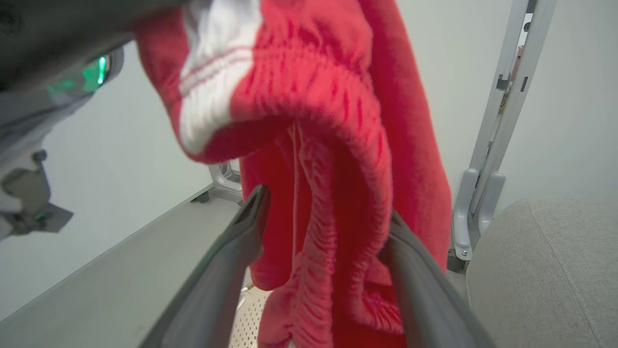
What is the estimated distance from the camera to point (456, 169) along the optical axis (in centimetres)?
71.4

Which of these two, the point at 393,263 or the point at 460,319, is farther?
the point at 393,263

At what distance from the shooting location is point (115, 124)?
657mm

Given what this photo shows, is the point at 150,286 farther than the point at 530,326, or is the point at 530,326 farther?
the point at 150,286

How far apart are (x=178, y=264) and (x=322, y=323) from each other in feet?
2.65

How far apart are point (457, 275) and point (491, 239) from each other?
0.27 metres

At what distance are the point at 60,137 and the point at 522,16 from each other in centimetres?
113.3

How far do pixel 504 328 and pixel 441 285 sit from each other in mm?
386

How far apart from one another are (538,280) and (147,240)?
104.9cm

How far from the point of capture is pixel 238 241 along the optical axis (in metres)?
0.08

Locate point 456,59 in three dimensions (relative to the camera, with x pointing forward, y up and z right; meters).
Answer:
(0.598, 0.296, 0.383)

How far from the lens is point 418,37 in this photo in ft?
2.00

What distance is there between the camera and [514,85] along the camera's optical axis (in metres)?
0.57

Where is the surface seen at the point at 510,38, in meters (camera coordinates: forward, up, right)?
(0.536, 0.322, 0.480)

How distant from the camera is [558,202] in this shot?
0.37 meters

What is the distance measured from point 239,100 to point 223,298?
2.09 inches

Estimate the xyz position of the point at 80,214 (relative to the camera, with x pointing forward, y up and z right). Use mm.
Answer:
(626, -110, -620)

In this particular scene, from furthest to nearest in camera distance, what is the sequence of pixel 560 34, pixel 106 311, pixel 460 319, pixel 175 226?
pixel 175 226, pixel 106 311, pixel 560 34, pixel 460 319

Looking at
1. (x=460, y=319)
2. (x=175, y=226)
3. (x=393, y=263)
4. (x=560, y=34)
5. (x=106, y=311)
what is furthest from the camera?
(x=175, y=226)

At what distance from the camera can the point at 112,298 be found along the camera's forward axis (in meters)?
0.65

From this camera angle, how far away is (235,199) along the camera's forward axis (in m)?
1.00

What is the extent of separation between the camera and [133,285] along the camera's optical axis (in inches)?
26.84

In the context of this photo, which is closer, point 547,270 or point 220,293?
point 220,293
